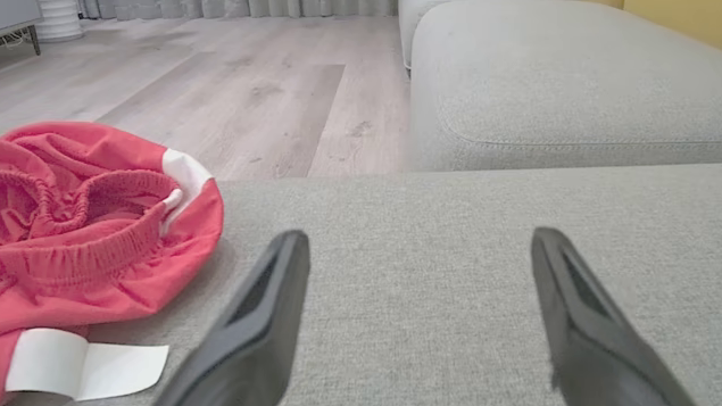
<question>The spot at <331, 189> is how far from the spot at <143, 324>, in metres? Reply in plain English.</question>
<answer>A string stretched from the spot at <143, 324> to the spot at <331, 189> would measure 0.177 m.</answer>
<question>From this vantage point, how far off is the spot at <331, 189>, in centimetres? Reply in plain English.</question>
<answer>In camera coordinates, the spot at <331, 189> has a depth of 41.6 cm.</answer>
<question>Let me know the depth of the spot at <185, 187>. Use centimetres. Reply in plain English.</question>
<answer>Looking through the camera, the spot at <185, 187> is about 33.9 cm away.</answer>
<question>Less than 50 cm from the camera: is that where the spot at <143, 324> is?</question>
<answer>yep</answer>
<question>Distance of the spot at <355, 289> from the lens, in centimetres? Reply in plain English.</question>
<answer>In this image, the depth of the spot at <355, 289> is roughly 28.7 cm.</answer>
